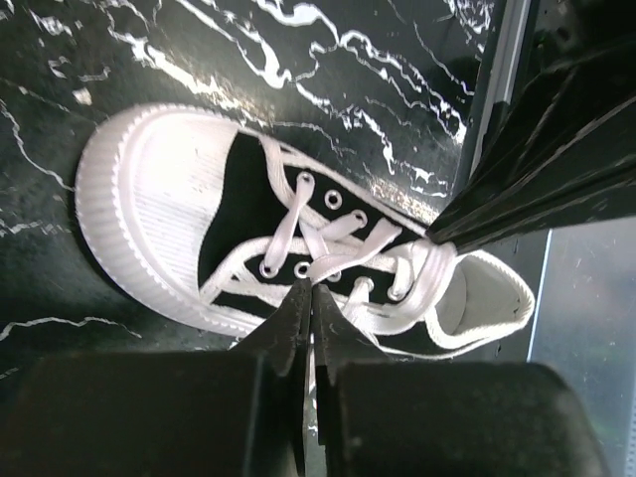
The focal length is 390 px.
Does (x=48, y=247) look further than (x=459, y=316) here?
No

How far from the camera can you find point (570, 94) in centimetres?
13.6

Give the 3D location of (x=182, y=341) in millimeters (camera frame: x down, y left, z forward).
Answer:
(50, 69, 194)

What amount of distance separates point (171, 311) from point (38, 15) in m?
0.14

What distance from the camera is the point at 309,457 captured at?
24.0 cm

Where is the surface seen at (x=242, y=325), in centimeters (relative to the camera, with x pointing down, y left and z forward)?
(3.9, 3.5, 17.9)

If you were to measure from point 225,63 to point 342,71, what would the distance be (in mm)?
82

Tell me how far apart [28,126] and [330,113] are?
6.29 inches

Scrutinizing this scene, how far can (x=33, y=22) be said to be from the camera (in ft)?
0.52

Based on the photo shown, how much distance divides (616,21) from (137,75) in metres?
0.20

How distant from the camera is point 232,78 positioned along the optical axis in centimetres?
21.0

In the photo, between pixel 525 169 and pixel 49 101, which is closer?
pixel 525 169

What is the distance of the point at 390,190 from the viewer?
28.0 cm

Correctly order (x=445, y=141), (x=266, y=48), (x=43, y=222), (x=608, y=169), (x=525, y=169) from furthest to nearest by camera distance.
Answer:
(x=445, y=141)
(x=266, y=48)
(x=43, y=222)
(x=525, y=169)
(x=608, y=169)

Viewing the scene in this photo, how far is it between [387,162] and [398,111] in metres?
0.04

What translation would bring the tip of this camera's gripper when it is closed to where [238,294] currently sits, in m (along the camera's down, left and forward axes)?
(0.004, 0.033, 0.020)

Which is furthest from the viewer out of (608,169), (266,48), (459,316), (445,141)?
(445,141)

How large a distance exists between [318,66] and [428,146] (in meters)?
0.11

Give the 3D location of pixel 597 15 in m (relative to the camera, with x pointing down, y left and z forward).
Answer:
(-0.080, -0.098, 0.135)

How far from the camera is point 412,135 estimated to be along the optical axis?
29.4 cm

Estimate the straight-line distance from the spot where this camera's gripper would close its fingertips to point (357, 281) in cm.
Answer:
3.2

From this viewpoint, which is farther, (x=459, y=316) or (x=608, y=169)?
(x=459, y=316)

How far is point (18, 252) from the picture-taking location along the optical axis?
6.13 inches

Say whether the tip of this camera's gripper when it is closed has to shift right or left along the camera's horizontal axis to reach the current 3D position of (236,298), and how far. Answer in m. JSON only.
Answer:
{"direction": "left", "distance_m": 0.035}

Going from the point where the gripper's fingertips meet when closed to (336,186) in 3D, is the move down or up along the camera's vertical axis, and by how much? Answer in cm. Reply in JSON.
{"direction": "up", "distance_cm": 4.5}

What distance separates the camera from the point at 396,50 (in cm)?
28.4

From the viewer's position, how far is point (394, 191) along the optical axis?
11.10 inches
